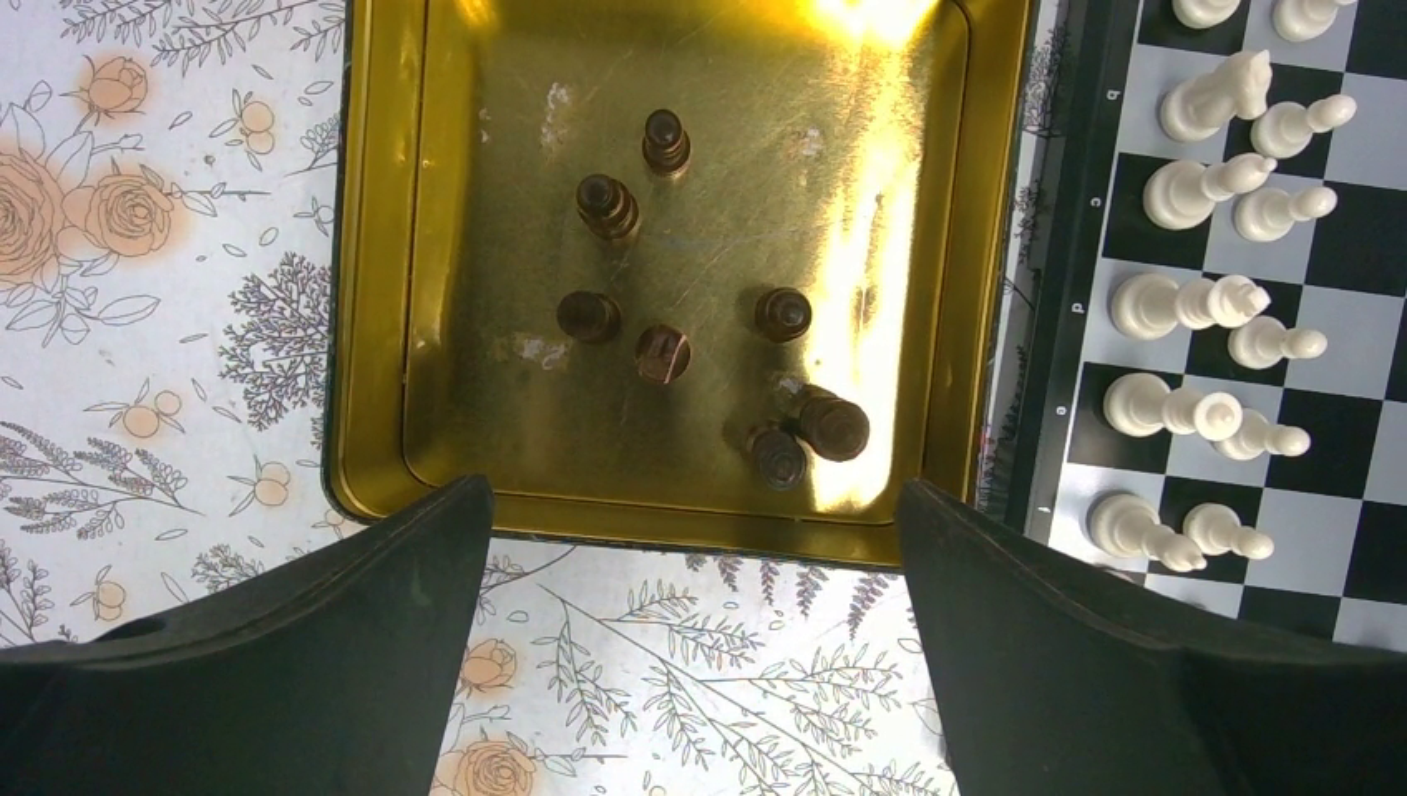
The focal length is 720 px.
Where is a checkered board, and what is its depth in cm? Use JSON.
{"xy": [1321, 498], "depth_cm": 22.0}
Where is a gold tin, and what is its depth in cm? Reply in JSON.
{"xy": [842, 98], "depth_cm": 22.1}
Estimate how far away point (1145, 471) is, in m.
0.218
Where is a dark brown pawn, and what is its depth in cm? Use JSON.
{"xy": [608, 208], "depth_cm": 19.0}
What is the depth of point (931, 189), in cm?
22.4
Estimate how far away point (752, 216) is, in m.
0.224
